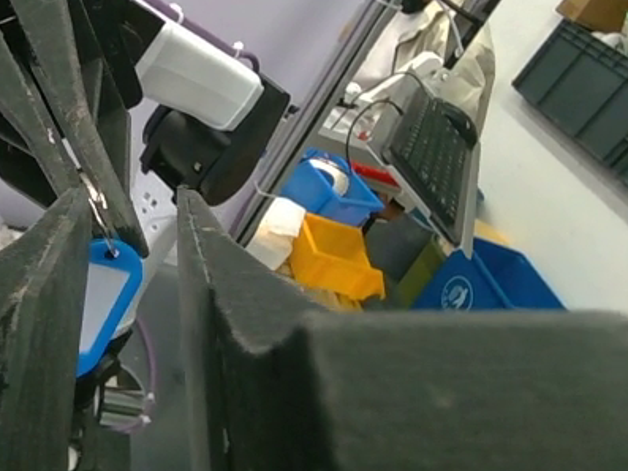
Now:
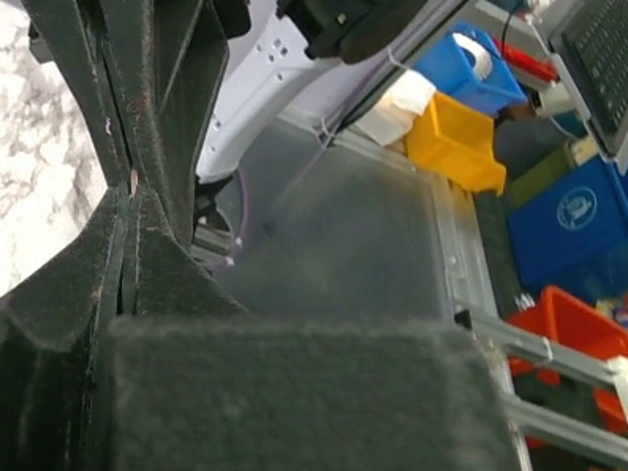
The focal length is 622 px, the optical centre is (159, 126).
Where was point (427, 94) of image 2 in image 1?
[299, 216]
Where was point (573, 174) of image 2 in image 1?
[445, 266]
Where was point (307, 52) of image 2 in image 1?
[174, 201]
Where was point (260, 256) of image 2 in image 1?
[174, 409]
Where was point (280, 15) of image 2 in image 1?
[145, 170]
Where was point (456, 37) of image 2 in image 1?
[311, 161]
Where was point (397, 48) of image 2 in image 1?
[262, 180]
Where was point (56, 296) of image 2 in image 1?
on the gripper
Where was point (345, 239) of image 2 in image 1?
hidden
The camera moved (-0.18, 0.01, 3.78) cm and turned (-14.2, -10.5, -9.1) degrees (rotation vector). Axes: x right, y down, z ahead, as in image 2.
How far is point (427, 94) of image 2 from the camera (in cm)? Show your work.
Same point in image 1: (299, 216)
Lens distortion: small
Without the rotation = (299, 216) rotated by (14.2, 10.5, 9.1) degrees = (419, 93)
Disparity in x = 419 - 427 = -8 px, too small to triangulate
Depth ≈ 103.9 cm
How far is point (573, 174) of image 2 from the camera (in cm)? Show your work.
Same point in image 1: (445, 266)
Lens distortion: small
Without the rotation = (445, 266) rotated by (14.2, 10.5, 9.1) degrees = (567, 172)
Disparity in x = 567 - 573 = -6 px, too small to triangulate
Depth ≈ 221.4 cm
